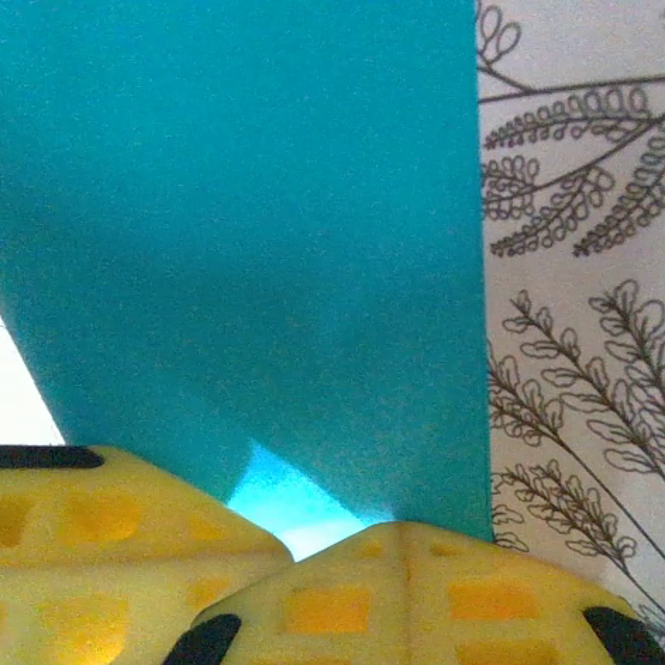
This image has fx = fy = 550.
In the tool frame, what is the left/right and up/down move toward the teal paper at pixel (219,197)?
1.1 inches left, 2.2 inches up
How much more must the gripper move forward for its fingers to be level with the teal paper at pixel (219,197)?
0.5 inches
